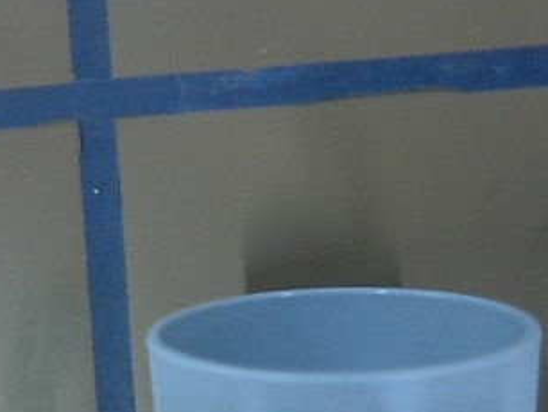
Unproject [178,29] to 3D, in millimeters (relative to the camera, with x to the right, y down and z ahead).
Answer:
(-21, -38, 185)

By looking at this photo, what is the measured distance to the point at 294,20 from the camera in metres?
0.183

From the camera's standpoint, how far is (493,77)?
0.182 m

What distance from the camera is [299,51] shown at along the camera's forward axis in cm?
18.3

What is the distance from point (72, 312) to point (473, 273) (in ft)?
0.297

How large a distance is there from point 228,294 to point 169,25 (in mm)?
60

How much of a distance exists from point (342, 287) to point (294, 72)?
0.158 feet

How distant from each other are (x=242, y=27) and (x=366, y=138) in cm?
3.6

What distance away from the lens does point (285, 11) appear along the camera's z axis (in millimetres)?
183

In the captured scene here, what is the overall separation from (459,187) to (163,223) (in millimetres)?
65

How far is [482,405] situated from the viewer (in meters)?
0.180

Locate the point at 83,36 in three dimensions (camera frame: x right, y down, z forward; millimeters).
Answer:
(-42, -37, 186)

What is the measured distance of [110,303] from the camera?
0.187m

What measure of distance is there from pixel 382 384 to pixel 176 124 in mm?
72

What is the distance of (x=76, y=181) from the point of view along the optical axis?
0.187 m

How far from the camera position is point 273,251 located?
18.5 cm

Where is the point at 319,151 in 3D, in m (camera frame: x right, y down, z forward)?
(0.010, -0.012, 0.184)

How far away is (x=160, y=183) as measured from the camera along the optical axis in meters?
0.186
